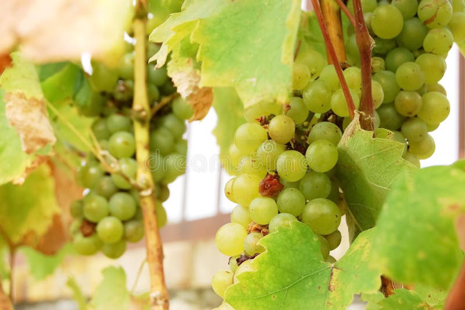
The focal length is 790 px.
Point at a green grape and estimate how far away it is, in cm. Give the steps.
Position in the image: (321, 216)
Endpoints: (304, 207), (338, 224)
Size in the image = √((338 - 304)² + (224 - 207)²) = 38 px
Actual size ≈ 1.7 cm
Distance = focal length · actual size / size in the image = 790 · 1.7 / 38 = 35.3 cm
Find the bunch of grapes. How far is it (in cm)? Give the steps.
Position in the image: (118, 146)
Endpoints: (106, 254), (149, 43)
Size in the image = √((149 - 106)² + (254 - 43)²) = 215 px
Actual size ≈ 14.9 cm
Distance = focal length · actual size / size in the image = 790 · 14.9 / 215 = 54.7 cm
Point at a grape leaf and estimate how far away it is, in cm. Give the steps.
Position in the image: (367, 174)
Endpoints: (352, 238), (357, 113)
Size in the image = √((357 - 352)² + (238 - 113)²) = 125 px
Actual size ≈ 5.7 cm
Distance = focal length · actual size / size in the image = 790 · 5.7 / 125 = 36.0 cm
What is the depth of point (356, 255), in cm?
33.9
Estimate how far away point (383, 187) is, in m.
0.352
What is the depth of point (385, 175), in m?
0.352
